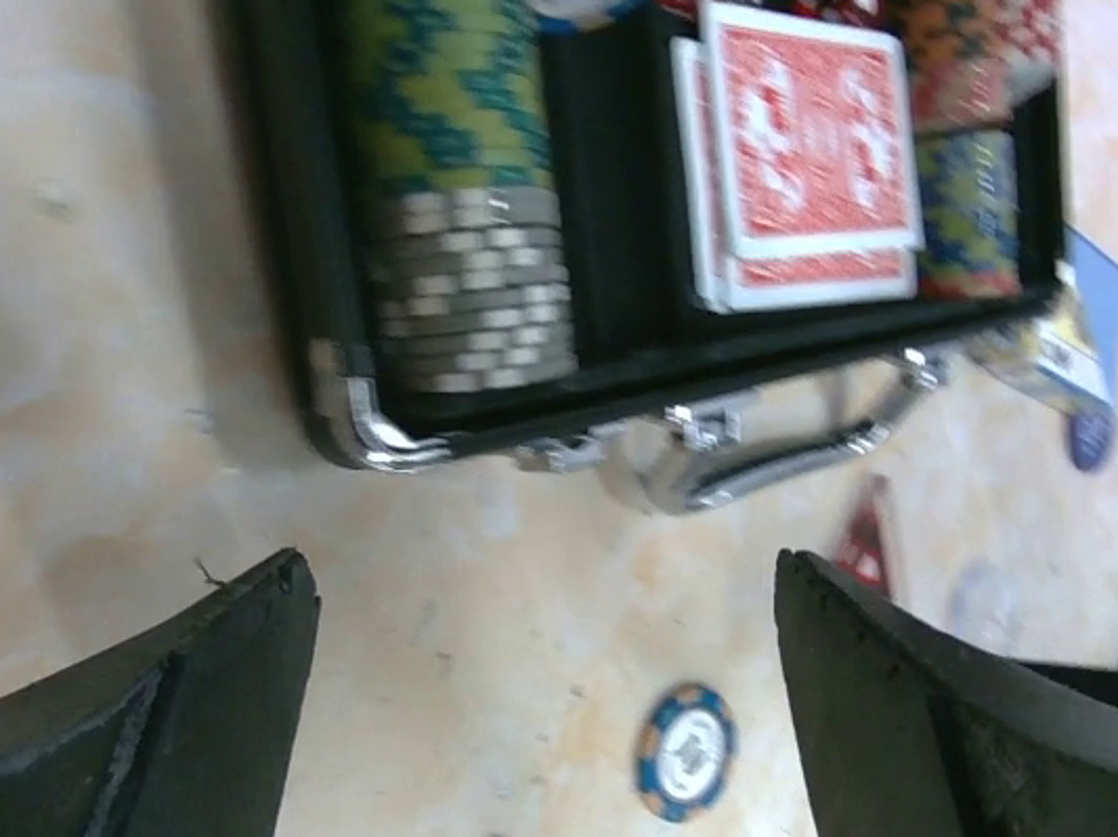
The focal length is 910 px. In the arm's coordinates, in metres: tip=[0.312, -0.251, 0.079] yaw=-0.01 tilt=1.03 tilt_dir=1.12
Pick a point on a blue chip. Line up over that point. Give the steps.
Blue chip: pixel (686, 747)
Going straight down, the gripper lands at: (371, 546)
Gap right in the image ~ 0.104 m
Gap up in the image ~ -0.065 m
Image right, in the arm's axes = (cos(yaw), sin(yaw)) = (cos(-0.01), sin(-0.01)) = (1.000, -0.010)
Image up, in the arm's axes = (-sin(yaw), cos(yaw)) = (0.010, 1.000)
Move = gap right * image right + gap up * image up = 0.104 * (1.000, -0.010) + (-0.065) * (0.010, 1.000) = (0.103, -0.066) m
Goal = tip + move = (0.312, -0.251) + (0.103, -0.066) = (0.415, -0.317) m
Length of the move = sqrt(0.103**2 + (-0.066)**2) = 0.122 m
Lined up already (within 0.02 m)? 0.122 >= 0.02, so no
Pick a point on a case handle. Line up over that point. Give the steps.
Case handle: pixel (703, 475)
Going straight down, the gripper lands at: (371, 546)
Gap right in the image ~ 0.104 m
Gap up in the image ~ 0.016 m
Image right, in the arm's axes = (cos(yaw), sin(yaw)) = (cos(-0.01), sin(-0.01)) = (1.000, -0.010)
Image up, in the arm's axes = (-sin(yaw), cos(yaw)) = (0.010, 1.000)
Move = gap right * image right + gap up * image up = 0.104 * (1.000, -0.010) + 0.016 * (0.010, 1.000) = (0.104, 0.015) m
Goal = tip + move = (0.312, -0.251) + (0.104, 0.015) = (0.416, -0.236) m
Length of the move = sqrt(0.104**2 + 0.015**2) = 0.105 m
Lined up already (within 0.02 m)? 0.105 >= 0.02, so no
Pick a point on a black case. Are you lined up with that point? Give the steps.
Black case: pixel (674, 355)
Going straight down, the gripper lands at: (371, 546)
Gap right in the image ~ 0.059 m
Gap up in the image ~ 0.044 m
Image right, in the arm's axes = (cos(yaw), sin(yaw)) = (cos(-0.01), sin(-0.01)) = (1.000, -0.010)
Image up, in the arm's axes = (-sin(yaw), cos(yaw)) = (0.010, 1.000)
Move = gap right * image right + gap up * image up = 0.059 * (1.000, -0.010) + 0.044 * (0.010, 1.000) = (0.059, 0.043) m
Goal = tip + move = (0.312, -0.251) + (0.059, 0.043) = (0.371, -0.208) m
Length of the move = sqrt(0.059**2 + 0.043**2) = 0.073 m
Lined up (within 0.02 m)? 0.073 >= 0.02, so no
